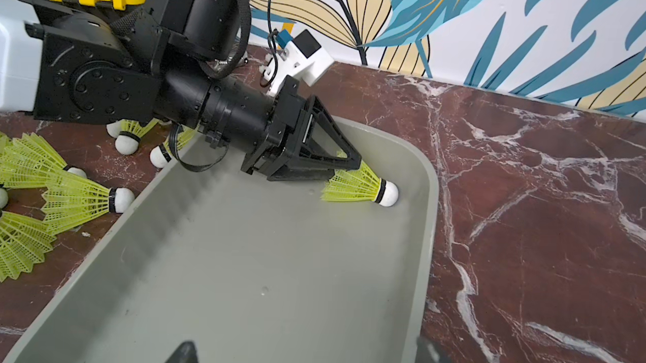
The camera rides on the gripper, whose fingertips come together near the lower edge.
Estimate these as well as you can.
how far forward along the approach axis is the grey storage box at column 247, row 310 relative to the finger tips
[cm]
15.8
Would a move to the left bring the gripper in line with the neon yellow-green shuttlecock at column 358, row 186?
Nope.
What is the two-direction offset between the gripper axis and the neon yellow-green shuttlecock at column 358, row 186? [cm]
right 5.5; down 9.4
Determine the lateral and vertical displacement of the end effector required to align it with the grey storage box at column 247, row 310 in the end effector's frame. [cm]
left 5.4; down 16.2
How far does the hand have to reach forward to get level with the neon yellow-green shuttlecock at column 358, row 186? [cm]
25.3
